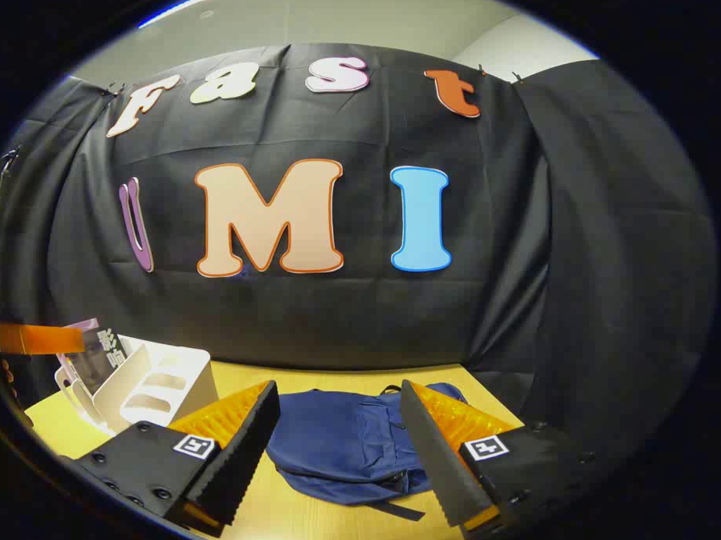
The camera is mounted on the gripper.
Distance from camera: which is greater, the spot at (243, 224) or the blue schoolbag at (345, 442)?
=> The spot at (243, 224).
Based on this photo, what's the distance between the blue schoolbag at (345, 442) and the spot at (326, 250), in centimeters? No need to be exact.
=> 44 centimeters.
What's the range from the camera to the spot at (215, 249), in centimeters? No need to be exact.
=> 53 centimeters.
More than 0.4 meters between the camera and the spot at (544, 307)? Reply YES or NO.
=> YES.
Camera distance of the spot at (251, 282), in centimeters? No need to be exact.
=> 56 centimeters.
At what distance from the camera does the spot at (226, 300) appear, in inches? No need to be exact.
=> 22 inches.
